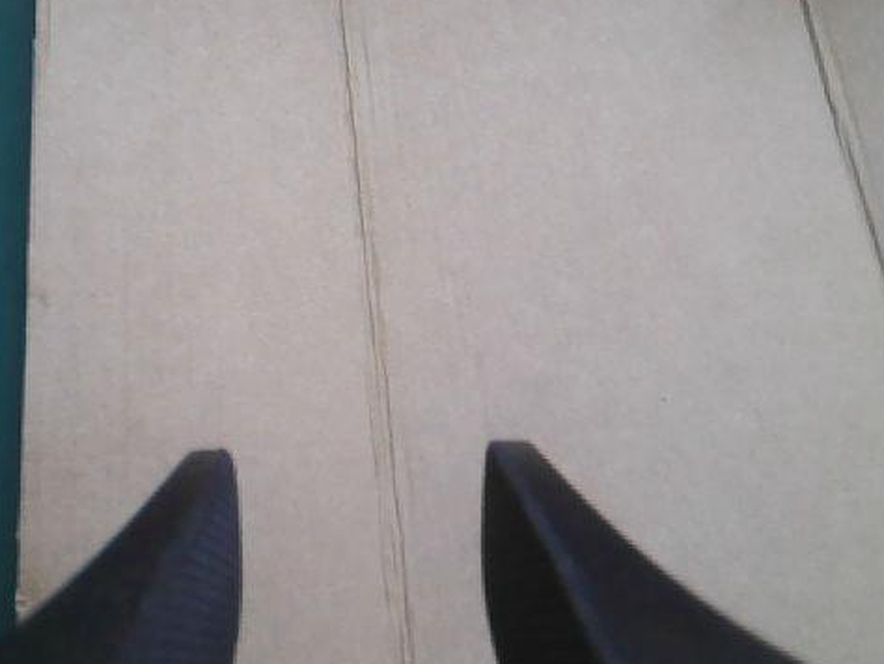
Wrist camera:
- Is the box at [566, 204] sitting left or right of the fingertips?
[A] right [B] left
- A
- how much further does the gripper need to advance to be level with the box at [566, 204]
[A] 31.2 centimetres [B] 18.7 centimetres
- B
